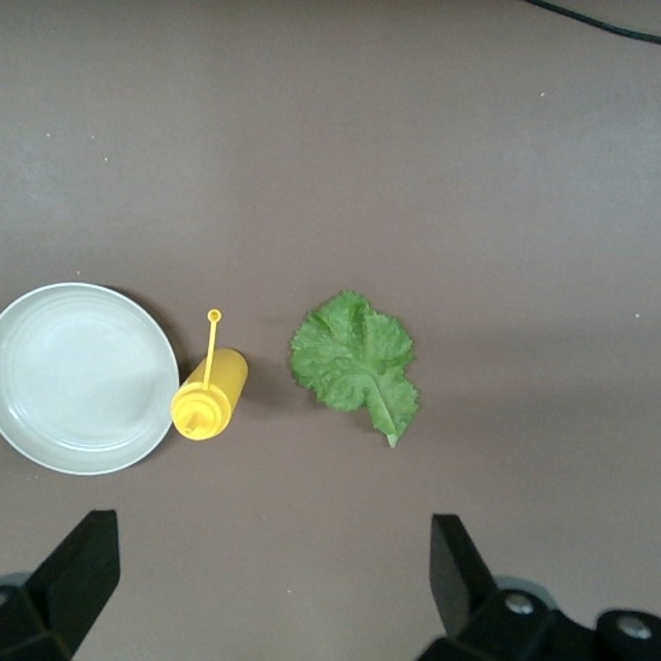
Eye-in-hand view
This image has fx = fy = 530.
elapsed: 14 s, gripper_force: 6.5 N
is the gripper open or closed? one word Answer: Open
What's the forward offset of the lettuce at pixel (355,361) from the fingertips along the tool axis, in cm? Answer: About 38.5 cm.
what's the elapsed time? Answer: Elapsed time is 14 s.
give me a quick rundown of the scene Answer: A white plate, a yellow squeeze bottle and a green lettuce leaf sit in a loose row on a plain grayish-brown surface. Two black gripper fingers come in from the bottom edge, and a dark cable crosses the top right corner.
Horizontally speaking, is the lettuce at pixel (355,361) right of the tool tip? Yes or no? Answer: Yes.
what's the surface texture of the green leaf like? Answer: It's crinkled and veined, with ruffled edges.
